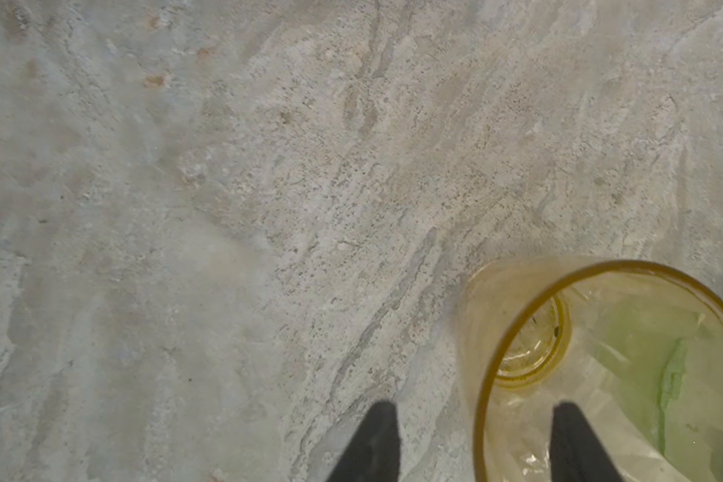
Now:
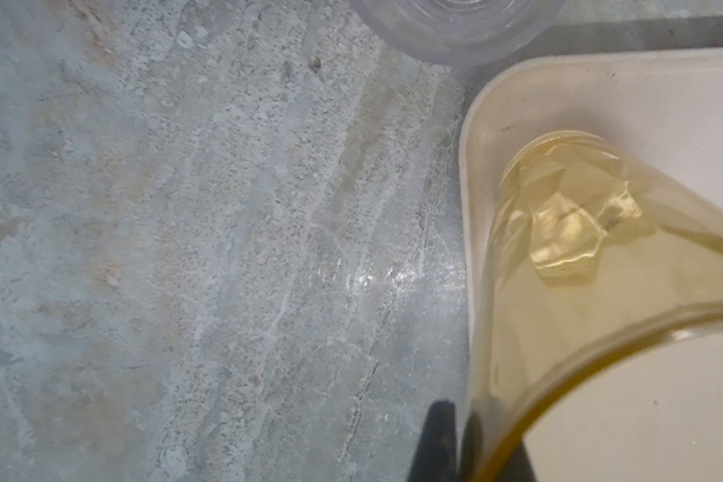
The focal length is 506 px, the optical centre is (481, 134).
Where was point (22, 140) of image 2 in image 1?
out of view
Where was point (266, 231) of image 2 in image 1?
out of view
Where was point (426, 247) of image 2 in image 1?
out of view
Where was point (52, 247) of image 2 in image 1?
out of view
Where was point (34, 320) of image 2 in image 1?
out of view
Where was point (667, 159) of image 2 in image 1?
out of view
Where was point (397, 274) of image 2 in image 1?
out of view
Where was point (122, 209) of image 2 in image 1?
out of view
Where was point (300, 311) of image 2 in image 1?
out of view
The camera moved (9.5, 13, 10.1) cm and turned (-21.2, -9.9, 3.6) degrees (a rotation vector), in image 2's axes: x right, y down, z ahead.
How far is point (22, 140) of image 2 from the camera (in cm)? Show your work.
In image 1: out of view, so can't triangulate
Depth by eye ≈ 20.5 cm
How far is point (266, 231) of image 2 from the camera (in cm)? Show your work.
In image 1: out of view, so can't triangulate
Depth by eye ≈ 21.4 cm
